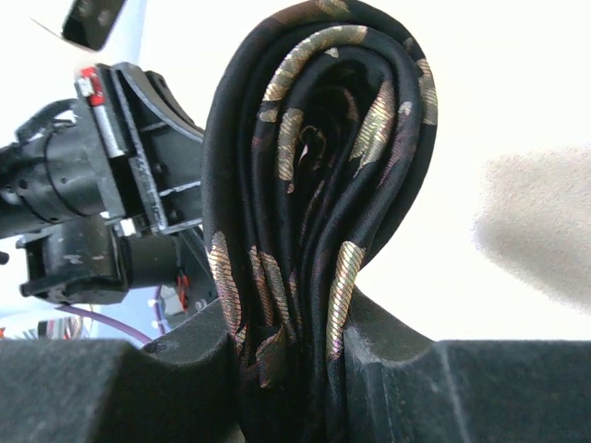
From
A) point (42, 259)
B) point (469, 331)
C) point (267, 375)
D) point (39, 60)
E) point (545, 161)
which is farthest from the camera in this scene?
point (39, 60)

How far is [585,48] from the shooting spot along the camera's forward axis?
0.166 meters

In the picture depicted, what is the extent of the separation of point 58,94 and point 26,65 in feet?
0.164

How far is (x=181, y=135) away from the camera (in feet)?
0.790

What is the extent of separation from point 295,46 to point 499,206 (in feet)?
0.484

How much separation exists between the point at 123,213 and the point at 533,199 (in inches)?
8.34

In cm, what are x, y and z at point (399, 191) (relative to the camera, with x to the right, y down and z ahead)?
(2.6, -0.7, 9.9)

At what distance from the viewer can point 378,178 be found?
9.6 cm

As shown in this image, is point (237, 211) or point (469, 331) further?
point (469, 331)

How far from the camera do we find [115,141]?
22.4 cm

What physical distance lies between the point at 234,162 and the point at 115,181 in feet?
0.531

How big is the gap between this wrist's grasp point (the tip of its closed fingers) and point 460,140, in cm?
12.2

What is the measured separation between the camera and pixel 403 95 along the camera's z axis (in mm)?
97

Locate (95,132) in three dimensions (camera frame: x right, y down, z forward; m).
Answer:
(-0.110, -0.049, 0.221)

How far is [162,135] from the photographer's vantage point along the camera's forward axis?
0.790 ft

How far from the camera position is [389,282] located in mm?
249

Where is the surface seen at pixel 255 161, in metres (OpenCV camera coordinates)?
(-0.009, -0.014, 0.092)

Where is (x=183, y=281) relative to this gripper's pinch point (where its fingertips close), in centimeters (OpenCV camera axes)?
(-12.7, 5.0, 30.7)

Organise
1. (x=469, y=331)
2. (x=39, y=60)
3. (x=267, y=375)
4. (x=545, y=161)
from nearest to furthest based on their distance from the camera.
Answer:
(x=267, y=375)
(x=545, y=161)
(x=469, y=331)
(x=39, y=60)

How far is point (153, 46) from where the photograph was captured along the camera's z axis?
536mm

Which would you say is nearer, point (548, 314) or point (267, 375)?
point (267, 375)

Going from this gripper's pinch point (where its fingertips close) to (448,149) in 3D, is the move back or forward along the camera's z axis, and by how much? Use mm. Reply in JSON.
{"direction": "forward", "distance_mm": 66}

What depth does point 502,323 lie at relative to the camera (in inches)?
7.71

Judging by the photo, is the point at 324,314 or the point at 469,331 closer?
the point at 324,314

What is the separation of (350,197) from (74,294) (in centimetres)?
35.4

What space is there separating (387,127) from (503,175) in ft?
0.413

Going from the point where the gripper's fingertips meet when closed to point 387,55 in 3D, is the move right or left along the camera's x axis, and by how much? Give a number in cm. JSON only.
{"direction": "right", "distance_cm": 2.3}
